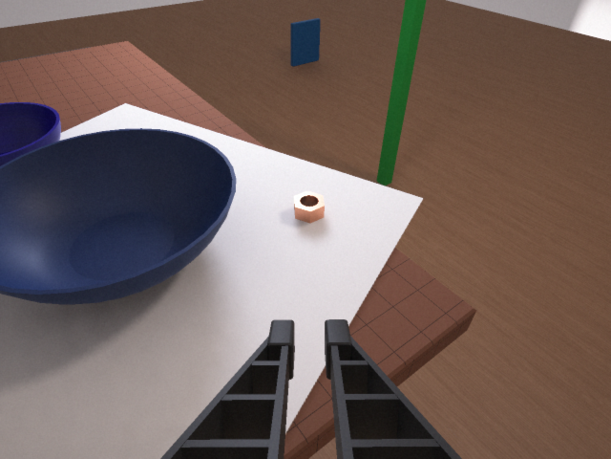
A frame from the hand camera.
Q: State how much farther from the camera the spot at pixel (599, 217) is than the nut at pixel (308, 212). Use a full sentence.
A: The difference in camera distance, the spot at pixel (599, 217) minus the nut at pixel (308, 212), is 1380 millimeters.
Q: Along the optical axis, what's the offset from the spot at pixel (382, 261) to the spot at pixel (516, 269)? Use a full sentence.
A: Along the optical axis, the spot at pixel (516, 269) lies beyond the spot at pixel (382, 261) by 1169 millimeters.
Q: What's the z-distance of the bowl at pixel (109, 213) from the camera? Use a full sentence.
A: Relative to the camera, the bowl at pixel (109, 213) sits at a depth of 349 millimeters.
Q: Find the depth of the spot at pixel (379, 219). Use a full sentence.
A: Seen from the camera, the spot at pixel (379, 219) lies at a depth of 356 millimeters.
